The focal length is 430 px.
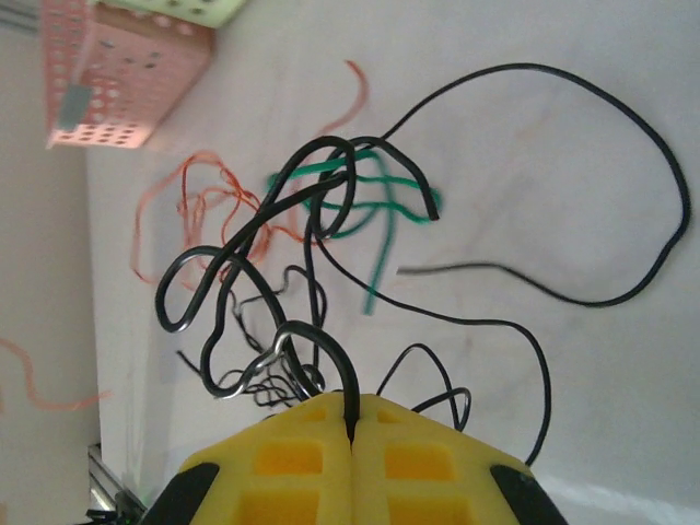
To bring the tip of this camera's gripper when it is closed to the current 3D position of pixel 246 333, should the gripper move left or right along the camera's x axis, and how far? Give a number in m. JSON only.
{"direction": "left", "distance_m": 0.069}

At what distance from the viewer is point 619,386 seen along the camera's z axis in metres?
0.121

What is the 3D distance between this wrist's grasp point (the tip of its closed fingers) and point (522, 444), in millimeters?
81

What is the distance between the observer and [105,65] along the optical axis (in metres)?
0.290

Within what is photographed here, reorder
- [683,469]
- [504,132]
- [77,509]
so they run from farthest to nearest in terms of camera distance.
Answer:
[77,509], [504,132], [683,469]

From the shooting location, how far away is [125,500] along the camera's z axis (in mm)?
531

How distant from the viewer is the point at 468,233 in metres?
0.157

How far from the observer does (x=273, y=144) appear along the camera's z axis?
25.7cm

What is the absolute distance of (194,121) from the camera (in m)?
0.347

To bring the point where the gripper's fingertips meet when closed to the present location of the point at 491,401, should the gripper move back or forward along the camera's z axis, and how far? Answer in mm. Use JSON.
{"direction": "forward", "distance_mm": 58}

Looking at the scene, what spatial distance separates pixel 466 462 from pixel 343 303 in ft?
0.488

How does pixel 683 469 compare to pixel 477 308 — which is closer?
pixel 683 469

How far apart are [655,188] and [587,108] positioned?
3.1 cm

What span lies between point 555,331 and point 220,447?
10.8 cm

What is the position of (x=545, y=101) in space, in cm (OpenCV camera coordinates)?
(6.3, -5.1, 13.5)

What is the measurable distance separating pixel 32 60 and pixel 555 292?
914 mm

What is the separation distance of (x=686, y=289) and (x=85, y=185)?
864 millimetres

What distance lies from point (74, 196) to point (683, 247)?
2.806 ft

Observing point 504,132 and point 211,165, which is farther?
point 211,165

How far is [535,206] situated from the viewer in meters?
0.138

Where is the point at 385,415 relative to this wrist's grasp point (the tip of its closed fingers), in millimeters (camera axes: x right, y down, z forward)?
(6, -5, -13)

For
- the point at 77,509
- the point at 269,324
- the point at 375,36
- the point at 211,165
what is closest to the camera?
the point at 375,36

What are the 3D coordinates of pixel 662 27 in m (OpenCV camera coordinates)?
(0.083, -0.062, 0.112)

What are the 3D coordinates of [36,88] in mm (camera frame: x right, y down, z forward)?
(-530, -297, 725)

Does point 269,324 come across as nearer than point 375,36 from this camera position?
No

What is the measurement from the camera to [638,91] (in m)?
0.116

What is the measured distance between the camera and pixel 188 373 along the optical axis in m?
0.367
